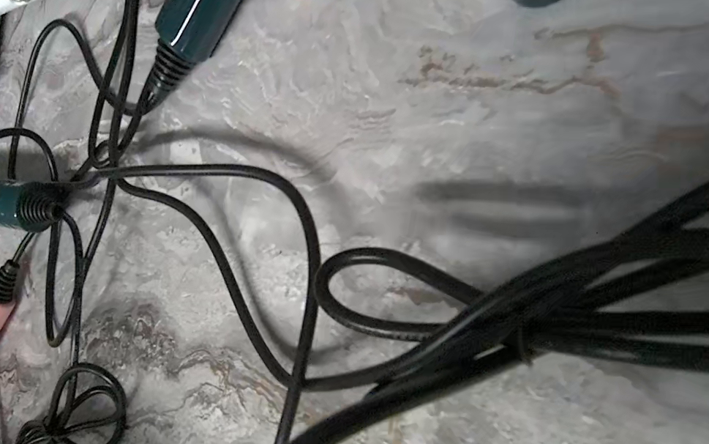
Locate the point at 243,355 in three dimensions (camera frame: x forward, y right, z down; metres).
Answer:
(0.221, -0.052, 0.058)

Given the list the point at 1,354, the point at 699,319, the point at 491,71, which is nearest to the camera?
the point at 699,319

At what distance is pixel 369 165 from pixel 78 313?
0.209 metres

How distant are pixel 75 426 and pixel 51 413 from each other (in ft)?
0.053

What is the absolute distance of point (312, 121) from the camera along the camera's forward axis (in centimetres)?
23.2

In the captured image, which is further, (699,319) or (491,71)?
(491,71)

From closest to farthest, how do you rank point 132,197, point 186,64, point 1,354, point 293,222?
point 293,222 → point 186,64 → point 132,197 → point 1,354

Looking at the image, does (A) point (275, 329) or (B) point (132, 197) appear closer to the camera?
(A) point (275, 329)

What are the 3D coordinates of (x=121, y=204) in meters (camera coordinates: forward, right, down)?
(0.289, -0.147, -0.013)

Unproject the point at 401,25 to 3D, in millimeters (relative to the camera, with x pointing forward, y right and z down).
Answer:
(221, 14, -72)

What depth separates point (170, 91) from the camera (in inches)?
11.09

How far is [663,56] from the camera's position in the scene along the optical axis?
178 mm

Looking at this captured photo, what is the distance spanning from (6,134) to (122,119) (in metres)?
0.150

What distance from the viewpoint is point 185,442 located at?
0.226m

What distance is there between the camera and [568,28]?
0.192 m

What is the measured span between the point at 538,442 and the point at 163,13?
0.238m

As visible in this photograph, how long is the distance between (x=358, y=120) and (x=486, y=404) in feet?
0.374

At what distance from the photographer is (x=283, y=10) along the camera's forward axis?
0.835 ft

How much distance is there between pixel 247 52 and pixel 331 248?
0.371 ft

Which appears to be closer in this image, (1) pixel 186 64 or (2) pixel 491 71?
(2) pixel 491 71

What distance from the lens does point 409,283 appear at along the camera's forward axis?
19.5 cm

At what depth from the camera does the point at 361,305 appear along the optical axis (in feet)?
0.660

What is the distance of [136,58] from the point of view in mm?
308
